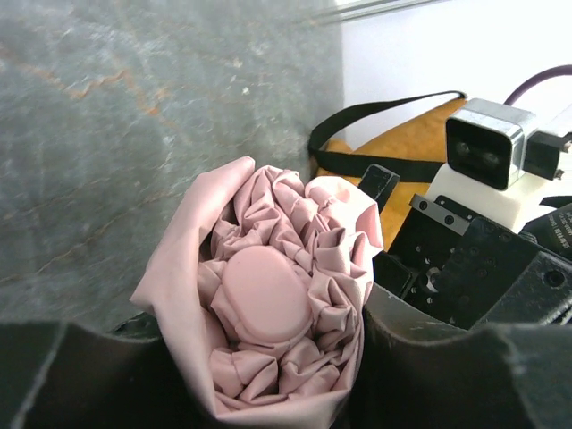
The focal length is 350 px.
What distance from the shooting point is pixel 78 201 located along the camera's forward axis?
0.156 m

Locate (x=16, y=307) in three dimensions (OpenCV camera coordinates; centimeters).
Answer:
(-10.3, 3.5, 13.0)

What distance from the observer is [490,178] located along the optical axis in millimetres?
197

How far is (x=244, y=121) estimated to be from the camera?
0.315 m

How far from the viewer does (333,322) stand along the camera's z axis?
8.3 centimetres

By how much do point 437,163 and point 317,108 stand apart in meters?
0.218

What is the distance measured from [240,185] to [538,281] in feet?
0.459

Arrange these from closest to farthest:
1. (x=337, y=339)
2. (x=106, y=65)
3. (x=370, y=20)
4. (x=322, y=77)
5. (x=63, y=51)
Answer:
1. (x=337, y=339)
2. (x=63, y=51)
3. (x=106, y=65)
4. (x=322, y=77)
5. (x=370, y=20)

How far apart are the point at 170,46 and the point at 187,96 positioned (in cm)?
3.2

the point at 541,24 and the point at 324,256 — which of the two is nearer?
the point at 324,256

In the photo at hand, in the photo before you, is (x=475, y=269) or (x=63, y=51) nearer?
(x=63, y=51)

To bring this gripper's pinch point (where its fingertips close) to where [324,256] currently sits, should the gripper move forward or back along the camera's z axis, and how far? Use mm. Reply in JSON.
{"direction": "back", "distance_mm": 56}

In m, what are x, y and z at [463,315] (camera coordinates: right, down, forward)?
(0.090, 0.053, 0.183)

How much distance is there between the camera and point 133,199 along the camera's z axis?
187mm

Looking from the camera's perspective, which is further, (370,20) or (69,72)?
(370,20)

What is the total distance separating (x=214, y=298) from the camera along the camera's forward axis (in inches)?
3.43

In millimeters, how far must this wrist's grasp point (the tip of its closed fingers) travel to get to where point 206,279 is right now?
63

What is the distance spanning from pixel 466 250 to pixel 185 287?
0.163 metres

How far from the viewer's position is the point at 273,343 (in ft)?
0.272

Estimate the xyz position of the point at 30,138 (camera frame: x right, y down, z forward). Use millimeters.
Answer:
(-103, -31, 137)

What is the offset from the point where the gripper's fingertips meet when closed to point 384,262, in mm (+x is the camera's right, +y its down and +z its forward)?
(64, 11, 82)

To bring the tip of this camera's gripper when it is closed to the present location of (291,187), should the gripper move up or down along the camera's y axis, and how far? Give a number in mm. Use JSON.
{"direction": "up", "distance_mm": 29}

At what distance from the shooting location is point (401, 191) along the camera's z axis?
1.525 ft

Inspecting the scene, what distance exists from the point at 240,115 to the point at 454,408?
0.293 metres

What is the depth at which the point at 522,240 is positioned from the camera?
172 mm

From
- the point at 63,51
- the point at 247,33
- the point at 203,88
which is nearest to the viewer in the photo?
the point at 63,51

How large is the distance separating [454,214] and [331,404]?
16.7 centimetres
